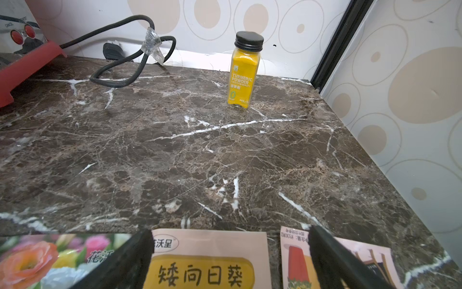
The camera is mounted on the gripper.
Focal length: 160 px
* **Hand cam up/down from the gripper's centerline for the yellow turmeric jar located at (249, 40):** Up.
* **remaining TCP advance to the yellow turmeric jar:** 7.9 inches.
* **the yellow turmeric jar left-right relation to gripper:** Right.
